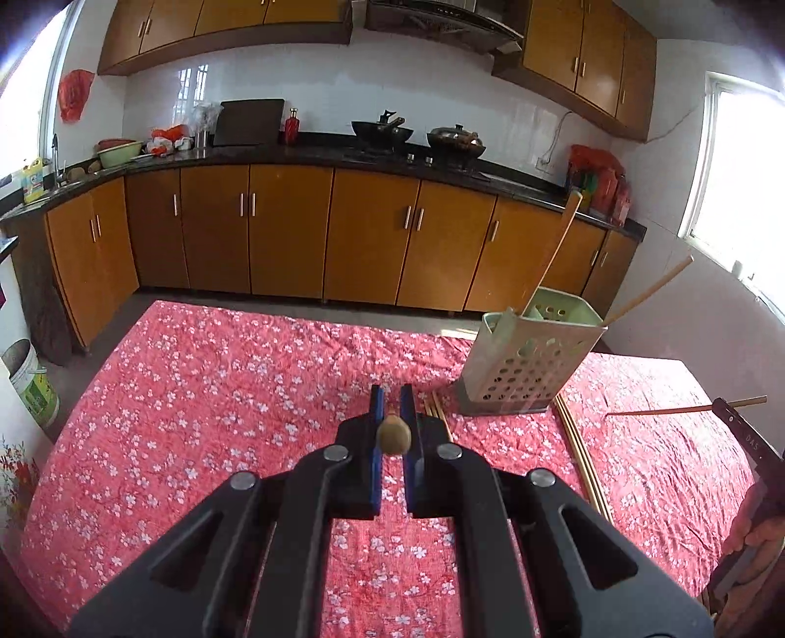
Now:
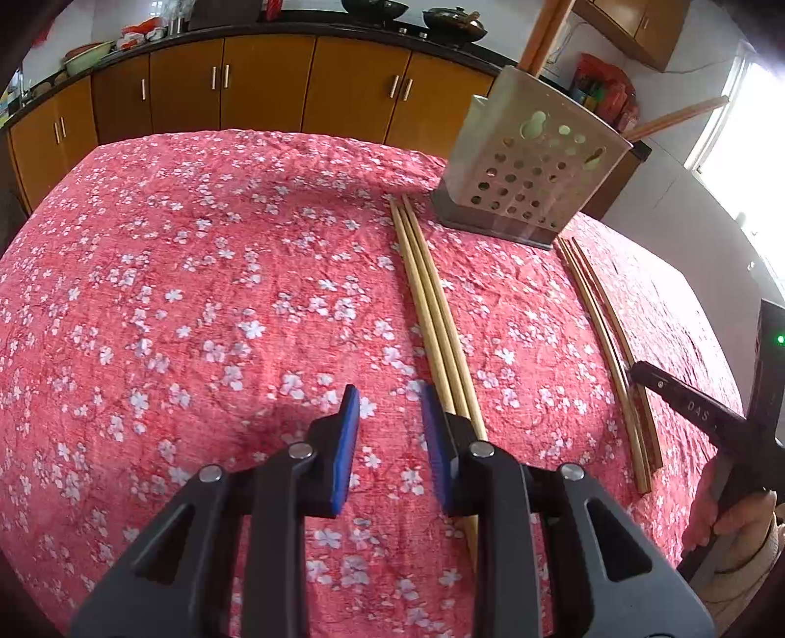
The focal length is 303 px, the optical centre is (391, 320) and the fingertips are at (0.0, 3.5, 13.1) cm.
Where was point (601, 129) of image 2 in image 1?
[580, 330]
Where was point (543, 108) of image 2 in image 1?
[534, 334]
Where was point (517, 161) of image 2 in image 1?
[516, 369]
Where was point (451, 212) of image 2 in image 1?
[469, 406]
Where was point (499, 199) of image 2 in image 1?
[504, 393]
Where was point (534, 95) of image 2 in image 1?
[527, 329]
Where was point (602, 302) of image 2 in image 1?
[587, 444]
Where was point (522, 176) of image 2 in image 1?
[520, 377]
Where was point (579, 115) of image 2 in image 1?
[563, 328]
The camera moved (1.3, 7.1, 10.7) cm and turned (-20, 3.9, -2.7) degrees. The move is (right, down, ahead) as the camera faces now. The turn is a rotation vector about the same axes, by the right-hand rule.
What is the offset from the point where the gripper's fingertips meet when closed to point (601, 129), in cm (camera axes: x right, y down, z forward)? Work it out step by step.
Match in image 1: (580, 330)
Lens distortion: too large to triangulate
Depth ~ 15.1 cm
Right of the camera ~ 15.8 cm
Down from the camera ~ -14.4 cm
From the fingertips = (right, down, depth) - fingertips = (15.8, -14.4, 15.1) - (0.0, 3.5, 13.1) = (15.8, -17.9, 2.0) cm
Between the fingers? no
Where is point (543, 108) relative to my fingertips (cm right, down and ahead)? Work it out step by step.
Match in image 1: (534, 334)
Lens distortion: too large to triangulate
Depth ~ 14.5 cm
Right of the camera ~ 10.2 cm
Down from the camera ~ -14.2 cm
From the fingertips = (right, down, depth) - fingertips = (10.2, -14.2, 14.5) - (0.0, 3.5, 13.1) = (10.2, -17.7, 1.4) cm
Between the fingers? no
